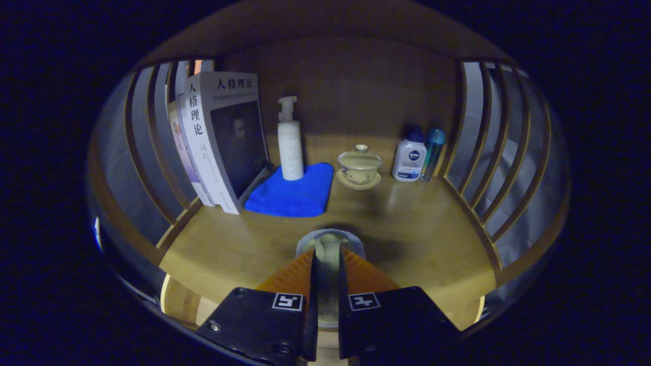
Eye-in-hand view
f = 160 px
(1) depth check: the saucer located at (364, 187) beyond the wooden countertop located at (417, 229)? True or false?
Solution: true
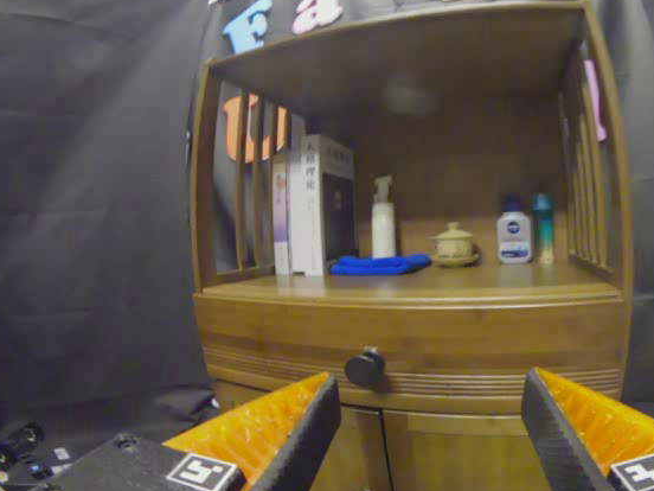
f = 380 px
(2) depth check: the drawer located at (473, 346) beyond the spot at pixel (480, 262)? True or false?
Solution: false
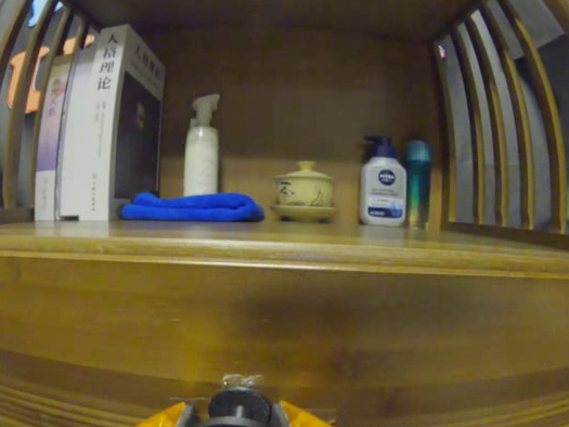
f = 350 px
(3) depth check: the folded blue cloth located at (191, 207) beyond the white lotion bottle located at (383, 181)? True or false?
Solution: false
